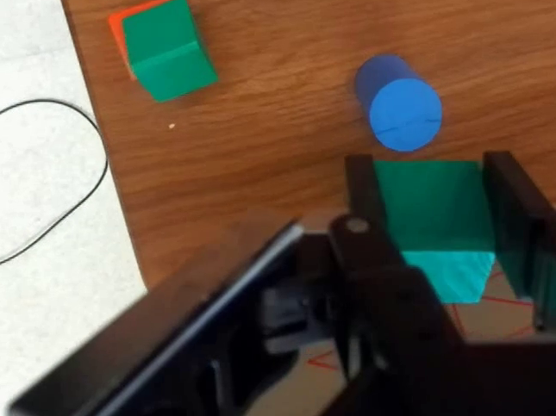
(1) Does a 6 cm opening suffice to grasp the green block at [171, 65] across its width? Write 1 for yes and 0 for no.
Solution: 1
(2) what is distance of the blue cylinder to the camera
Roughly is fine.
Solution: 24 cm
